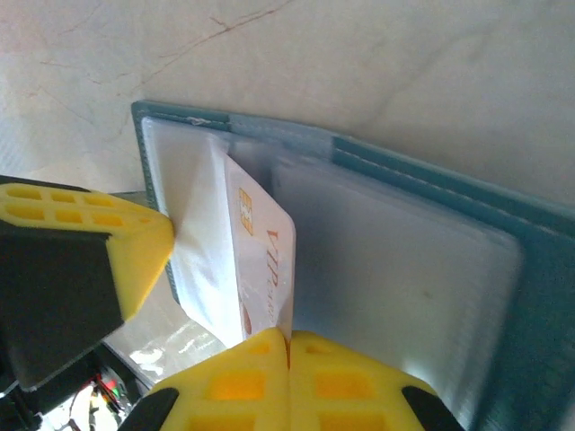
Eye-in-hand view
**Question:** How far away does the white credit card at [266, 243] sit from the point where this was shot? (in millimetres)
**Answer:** Maybe 97 mm.

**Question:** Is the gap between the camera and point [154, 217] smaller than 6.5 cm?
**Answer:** Nope.

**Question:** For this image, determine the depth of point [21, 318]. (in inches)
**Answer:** Estimated at 4.1 in.

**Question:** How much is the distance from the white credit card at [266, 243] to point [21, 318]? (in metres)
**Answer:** Somewhere around 0.076 m.

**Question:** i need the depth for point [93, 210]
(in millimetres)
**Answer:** About 127 mm from the camera.

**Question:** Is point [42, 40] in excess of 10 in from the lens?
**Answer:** Nope.

